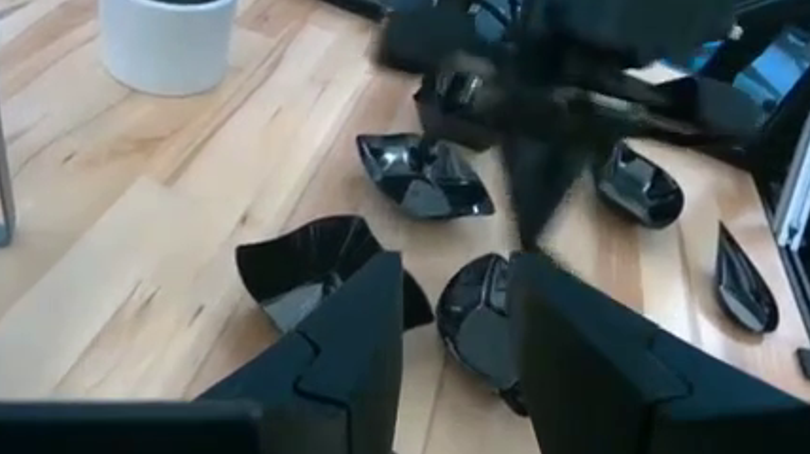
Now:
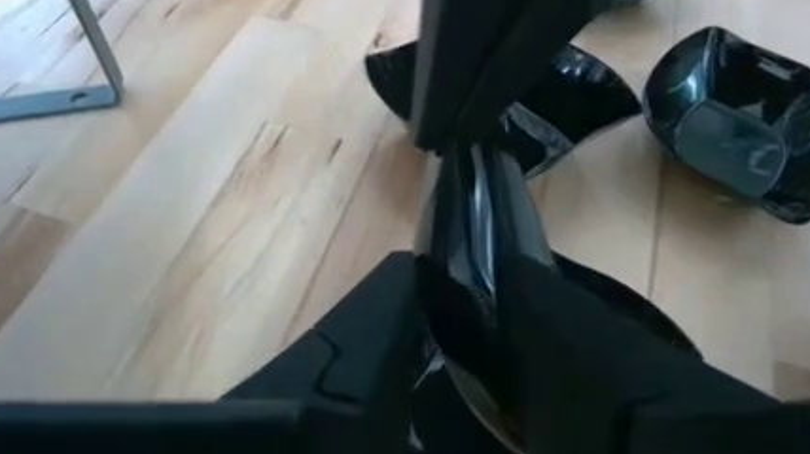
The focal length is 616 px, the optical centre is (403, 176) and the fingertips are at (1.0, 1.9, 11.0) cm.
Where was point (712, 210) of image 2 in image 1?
[473, 401]
